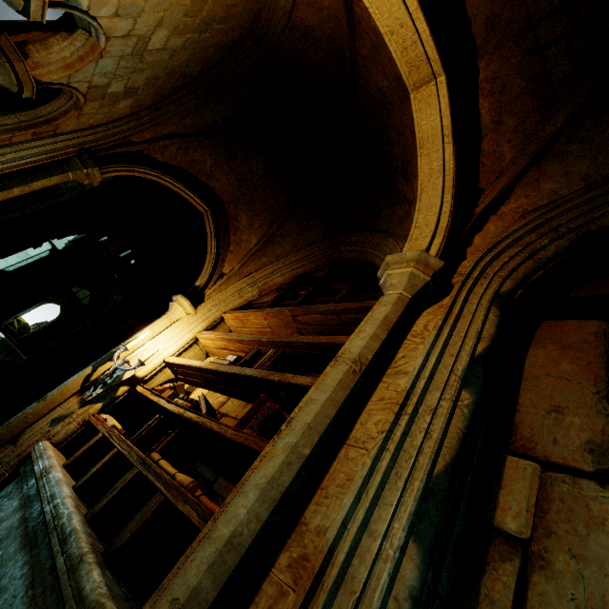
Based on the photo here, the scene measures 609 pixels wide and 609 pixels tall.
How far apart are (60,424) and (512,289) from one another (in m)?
4.95

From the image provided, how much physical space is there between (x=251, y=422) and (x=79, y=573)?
3.92 ft

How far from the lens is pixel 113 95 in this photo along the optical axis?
3582 millimetres

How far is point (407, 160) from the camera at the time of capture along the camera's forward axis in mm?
3803

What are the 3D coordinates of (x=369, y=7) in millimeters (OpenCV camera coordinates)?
(493, -2251, 2305)

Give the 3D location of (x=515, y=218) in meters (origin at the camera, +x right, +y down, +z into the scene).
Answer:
(1.81, -0.74, 2.62)

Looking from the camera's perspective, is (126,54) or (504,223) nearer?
(504,223)

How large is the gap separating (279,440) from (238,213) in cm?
517

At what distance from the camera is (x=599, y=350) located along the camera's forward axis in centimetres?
195

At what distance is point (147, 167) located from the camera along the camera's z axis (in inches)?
188

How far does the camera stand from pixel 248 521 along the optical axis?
110 cm

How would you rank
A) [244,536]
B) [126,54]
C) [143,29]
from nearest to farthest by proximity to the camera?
1. [244,536]
2. [143,29]
3. [126,54]

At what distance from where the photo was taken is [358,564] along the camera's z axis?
1.08m

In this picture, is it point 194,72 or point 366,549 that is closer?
point 366,549

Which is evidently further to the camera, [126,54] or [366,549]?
[126,54]

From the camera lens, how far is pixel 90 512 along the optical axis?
2248 millimetres

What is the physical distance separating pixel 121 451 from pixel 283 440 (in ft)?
7.33

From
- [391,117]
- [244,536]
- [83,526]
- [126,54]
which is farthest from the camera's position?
[391,117]

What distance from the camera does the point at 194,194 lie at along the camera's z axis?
530 centimetres

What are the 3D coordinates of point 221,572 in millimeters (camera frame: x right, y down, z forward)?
(-274, 881, 1002)

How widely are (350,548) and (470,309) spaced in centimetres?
157

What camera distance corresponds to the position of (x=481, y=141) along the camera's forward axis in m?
2.91

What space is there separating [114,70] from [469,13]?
11.3ft
